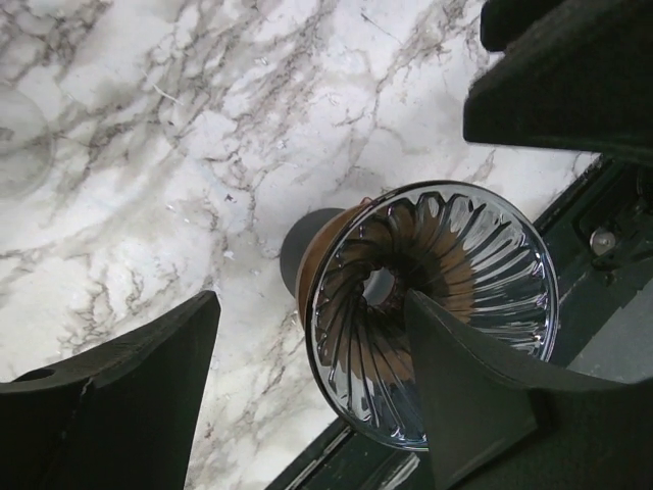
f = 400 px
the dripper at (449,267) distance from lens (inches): 7.7
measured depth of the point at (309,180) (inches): 13.5
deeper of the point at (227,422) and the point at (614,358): point at (614,358)
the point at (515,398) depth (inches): 2.5
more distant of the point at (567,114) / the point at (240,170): point at (240,170)
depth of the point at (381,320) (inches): 8.2
